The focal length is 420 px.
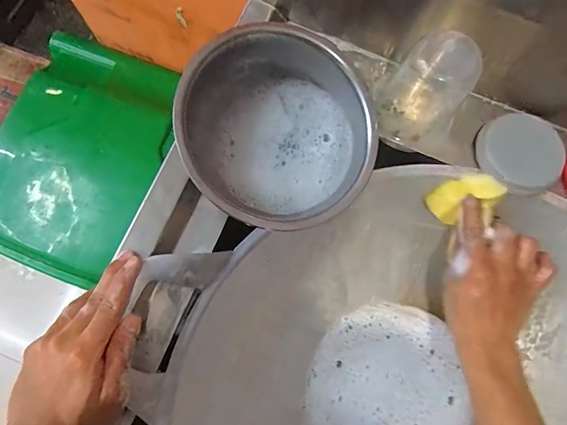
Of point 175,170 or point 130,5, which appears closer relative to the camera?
point 175,170

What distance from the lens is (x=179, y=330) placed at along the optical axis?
38.8 centimetres

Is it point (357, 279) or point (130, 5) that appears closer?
point (357, 279)

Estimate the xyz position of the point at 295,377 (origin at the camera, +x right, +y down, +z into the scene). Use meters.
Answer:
(0.014, 0.193, 0.489)

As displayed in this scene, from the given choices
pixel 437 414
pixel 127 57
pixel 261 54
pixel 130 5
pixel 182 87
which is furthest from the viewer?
pixel 127 57

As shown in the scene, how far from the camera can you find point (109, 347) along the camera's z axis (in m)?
0.331

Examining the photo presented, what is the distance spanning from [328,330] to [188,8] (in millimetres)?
511

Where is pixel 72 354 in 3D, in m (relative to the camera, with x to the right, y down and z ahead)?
(-0.158, 0.107, 0.314)

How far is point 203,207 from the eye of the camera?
40.2 cm

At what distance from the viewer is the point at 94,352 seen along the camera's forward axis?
1.052 feet

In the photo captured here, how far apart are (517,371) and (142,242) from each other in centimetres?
35.9

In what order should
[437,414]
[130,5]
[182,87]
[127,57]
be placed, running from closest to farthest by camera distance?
[182,87], [437,414], [130,5], [127,57]

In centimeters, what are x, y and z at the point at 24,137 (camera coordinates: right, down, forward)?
(-42.2, -12.2, 68.0)

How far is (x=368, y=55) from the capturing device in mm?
452

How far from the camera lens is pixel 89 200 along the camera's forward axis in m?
0.677

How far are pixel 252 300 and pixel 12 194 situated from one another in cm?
46.9

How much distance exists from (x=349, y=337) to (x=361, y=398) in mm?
70

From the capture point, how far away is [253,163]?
39.8 cm

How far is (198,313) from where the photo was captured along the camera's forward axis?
396 mm

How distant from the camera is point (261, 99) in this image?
1.347ft

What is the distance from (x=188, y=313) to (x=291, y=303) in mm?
126

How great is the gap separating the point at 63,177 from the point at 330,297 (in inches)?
18.25

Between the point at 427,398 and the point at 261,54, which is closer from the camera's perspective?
the point at 261,54
